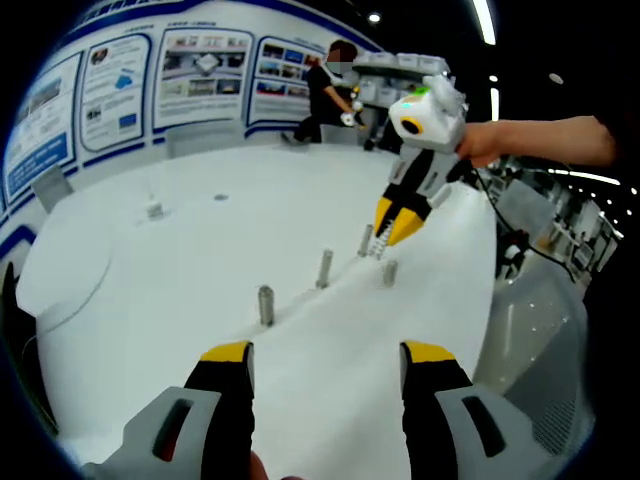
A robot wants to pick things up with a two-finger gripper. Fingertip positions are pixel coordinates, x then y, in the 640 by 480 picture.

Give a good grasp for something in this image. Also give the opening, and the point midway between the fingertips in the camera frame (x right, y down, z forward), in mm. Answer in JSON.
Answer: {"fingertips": [[244, 301], [290, 316]], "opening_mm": 54, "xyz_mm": [-60, 68, 215]}

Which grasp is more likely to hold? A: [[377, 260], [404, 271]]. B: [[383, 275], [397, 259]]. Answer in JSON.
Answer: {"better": "A", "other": "slips"}

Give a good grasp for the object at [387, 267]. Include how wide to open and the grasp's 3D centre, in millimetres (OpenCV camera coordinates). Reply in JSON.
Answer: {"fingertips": [[372, 265], [406, 272]], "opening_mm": 63, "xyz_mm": [112, 40, 344]}

